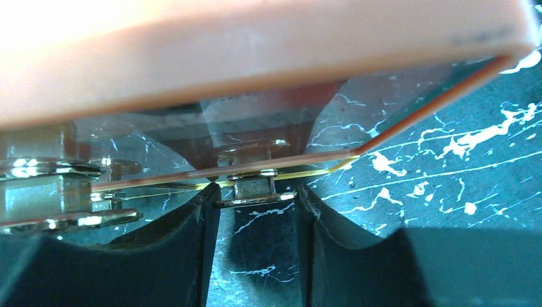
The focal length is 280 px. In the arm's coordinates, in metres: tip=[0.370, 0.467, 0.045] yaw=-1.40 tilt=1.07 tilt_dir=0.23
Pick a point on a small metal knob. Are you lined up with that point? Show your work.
Small metal knob: at (254, 188)
Going straight down, the gripper lands at: (256, 189)
Error right in the image ≈ 0.001 m
Error up in the image ≈ -0.001 m
Image right, in the arm's axes = (cos(yaw), sin(yaw)) = (cos(-1.40), sin(-1.40)) = (0.170, -0.985)
Image up, in the arm's axes = (-sin(yaw), cos(yaw)) = (0.985, 0.170)
Move = error right × image right + error up × image up = 0.001 × (0.170, -0.985) + (-0.001) × (0.985, 0.170) = (-0.001, -0.001) m
New position = tip + move = (0.370, 0.467) + (-0.001, -0.001) = (0.369, 0.466) m
Length of the move = √((-0.001)² + (-0.001)²) = 0.001 m
Lined up (within 0.02 m)? 0.001 < 0.02, so yes
